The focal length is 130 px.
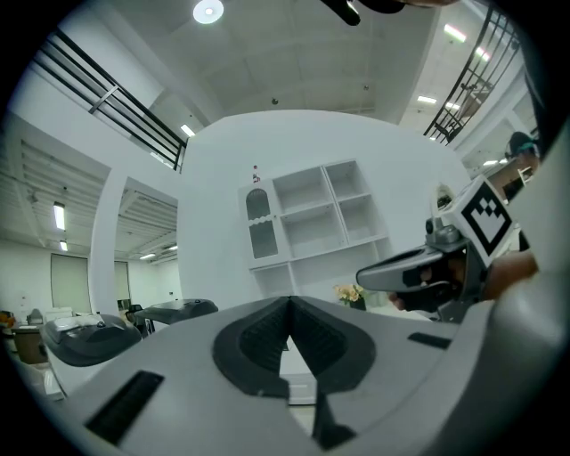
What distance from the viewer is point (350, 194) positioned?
3.759ft

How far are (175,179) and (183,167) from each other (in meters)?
0.350

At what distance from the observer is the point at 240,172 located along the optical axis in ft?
4.680

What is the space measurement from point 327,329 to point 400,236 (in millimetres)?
1256

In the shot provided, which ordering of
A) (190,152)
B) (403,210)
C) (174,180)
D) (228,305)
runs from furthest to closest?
1. (190,152)
2. (174,180)
3. (228,305)
4. (403,210)

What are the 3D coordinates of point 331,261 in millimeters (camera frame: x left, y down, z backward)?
(-369, 277, -1094)

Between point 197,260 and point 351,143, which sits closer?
point 351,143

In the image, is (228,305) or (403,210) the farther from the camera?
(228,305)

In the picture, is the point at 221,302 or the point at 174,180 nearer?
the point at 221,302

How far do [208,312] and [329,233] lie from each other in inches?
45.87

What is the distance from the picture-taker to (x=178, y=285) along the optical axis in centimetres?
382.9

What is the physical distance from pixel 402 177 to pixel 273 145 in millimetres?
1396

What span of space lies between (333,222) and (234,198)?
3.396 feet

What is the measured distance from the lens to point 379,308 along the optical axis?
790 millimetres

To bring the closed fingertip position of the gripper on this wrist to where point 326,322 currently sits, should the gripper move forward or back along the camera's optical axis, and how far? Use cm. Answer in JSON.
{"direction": "back", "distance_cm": 4.2}

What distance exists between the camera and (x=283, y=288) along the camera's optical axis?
1.110m

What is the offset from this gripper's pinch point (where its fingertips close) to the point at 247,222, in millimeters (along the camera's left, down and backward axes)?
(321, -103, -892)

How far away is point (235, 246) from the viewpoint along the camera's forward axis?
4.172ft

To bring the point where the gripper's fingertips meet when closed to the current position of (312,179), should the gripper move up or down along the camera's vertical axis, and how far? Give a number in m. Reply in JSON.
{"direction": "up", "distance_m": 0.490}

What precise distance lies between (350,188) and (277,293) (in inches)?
45.54

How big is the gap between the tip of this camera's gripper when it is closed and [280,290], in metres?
1.116

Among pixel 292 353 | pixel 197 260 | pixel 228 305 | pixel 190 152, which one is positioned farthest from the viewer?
pixel 190 152

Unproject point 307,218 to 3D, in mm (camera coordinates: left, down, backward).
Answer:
(-172, -89, -1171)

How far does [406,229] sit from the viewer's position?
92.6cm

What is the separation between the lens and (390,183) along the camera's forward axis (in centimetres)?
103.8

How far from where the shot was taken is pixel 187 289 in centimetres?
130.8

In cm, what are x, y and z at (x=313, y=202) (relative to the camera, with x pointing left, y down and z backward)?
(-23.3, -23.7, -119.1)
